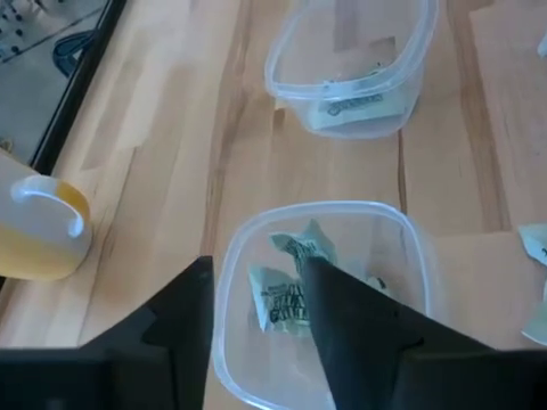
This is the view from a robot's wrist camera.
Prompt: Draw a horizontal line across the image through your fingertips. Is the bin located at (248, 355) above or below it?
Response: Below.

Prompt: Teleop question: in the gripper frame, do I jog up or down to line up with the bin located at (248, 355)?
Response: Down.

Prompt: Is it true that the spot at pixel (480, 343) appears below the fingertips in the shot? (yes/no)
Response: Yes.

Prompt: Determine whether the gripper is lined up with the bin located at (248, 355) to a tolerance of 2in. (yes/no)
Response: No.

